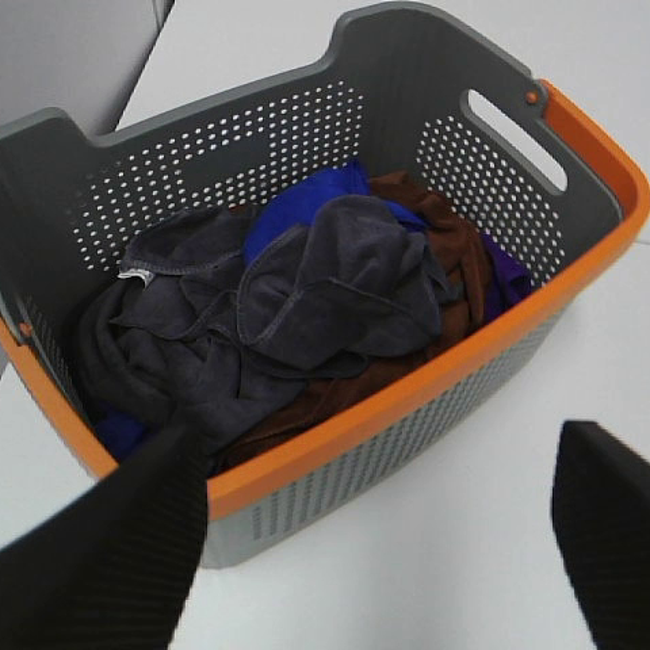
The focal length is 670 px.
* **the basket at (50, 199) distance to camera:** 17.2 in
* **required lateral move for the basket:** Left
